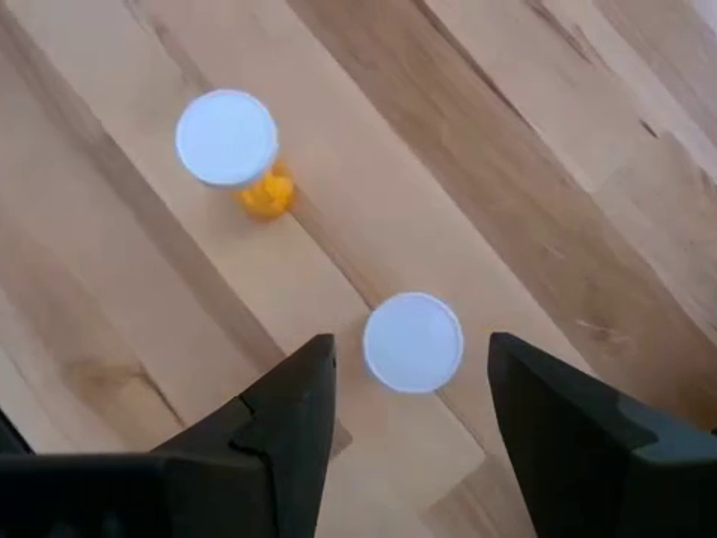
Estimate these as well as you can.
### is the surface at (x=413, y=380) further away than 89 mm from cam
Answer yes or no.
Yes.

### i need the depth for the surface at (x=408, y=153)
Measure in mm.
192 mm.

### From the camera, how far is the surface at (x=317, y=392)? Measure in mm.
82 mm.

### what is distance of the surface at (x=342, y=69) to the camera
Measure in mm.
194 mm.

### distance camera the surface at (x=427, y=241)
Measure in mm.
189 mm.

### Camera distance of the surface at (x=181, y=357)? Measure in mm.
185 mm.

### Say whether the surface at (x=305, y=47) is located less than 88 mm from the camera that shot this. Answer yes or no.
No.

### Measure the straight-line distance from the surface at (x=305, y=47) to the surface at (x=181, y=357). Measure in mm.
132 mm.

